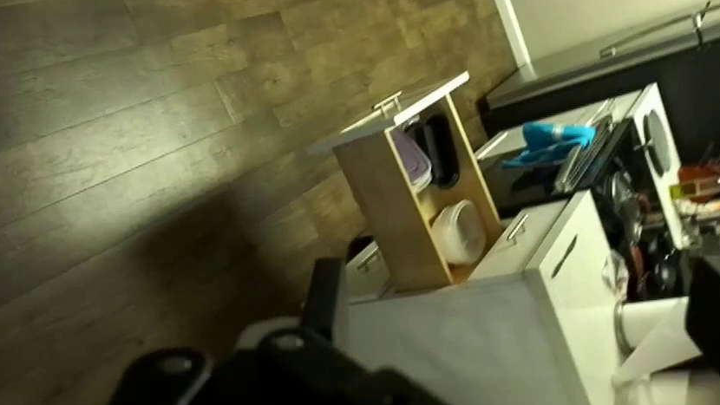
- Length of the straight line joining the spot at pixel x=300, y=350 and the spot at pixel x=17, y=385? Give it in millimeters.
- 1520 mm
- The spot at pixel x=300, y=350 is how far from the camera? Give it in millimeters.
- 114 mm
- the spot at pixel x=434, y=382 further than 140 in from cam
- Nope
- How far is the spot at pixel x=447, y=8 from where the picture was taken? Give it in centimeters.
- 355.8 cm
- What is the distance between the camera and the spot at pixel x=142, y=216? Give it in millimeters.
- 1742 mm
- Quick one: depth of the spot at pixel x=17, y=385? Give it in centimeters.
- 140.3 cm
